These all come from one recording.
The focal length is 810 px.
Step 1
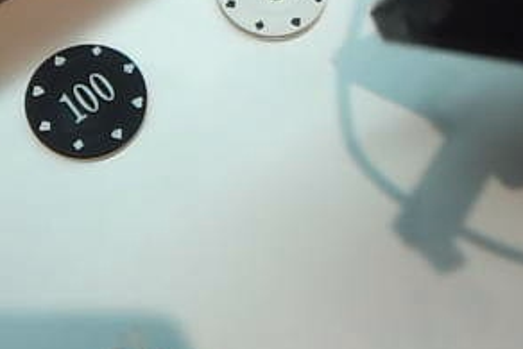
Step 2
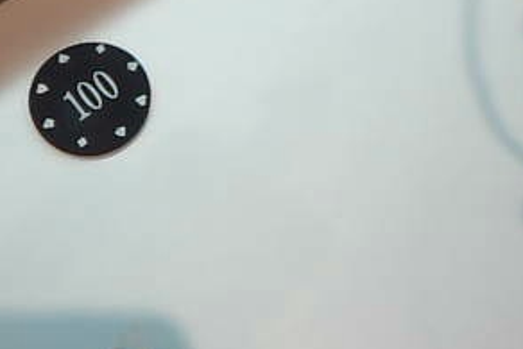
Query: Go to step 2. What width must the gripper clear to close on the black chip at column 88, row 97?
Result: My estimate is 0.039 m.
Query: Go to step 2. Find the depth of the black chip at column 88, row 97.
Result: About 0.258 m.
